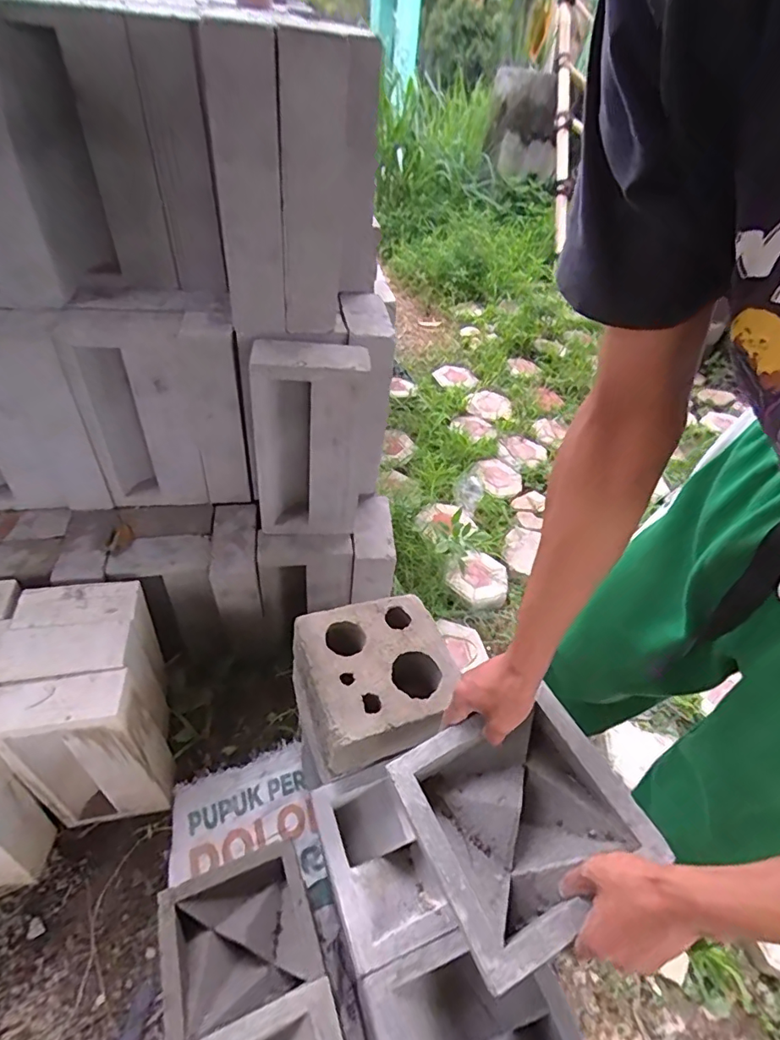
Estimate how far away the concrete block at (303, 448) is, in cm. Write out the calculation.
Edges: (310, 341), (310, 534)
Physical size ≈ 37.8 cm
Apparent size = 534 - 341 = 193 px
Focal length ≈ 500 px
Depth = focal length · physical size / apparent size = 500 · 37.8 / 193 = 97.9 cm
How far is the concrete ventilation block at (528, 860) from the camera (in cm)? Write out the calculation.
Edges: (439, 732), (570, 944)
Physical size ≈ 25.1 cm
Apparent size = √((570 - 439)² + (944 - 732)²) = 249 px
Depth = focal length · physical size / apparent size = 500 · 25.1 / 249 = 50.4 cm
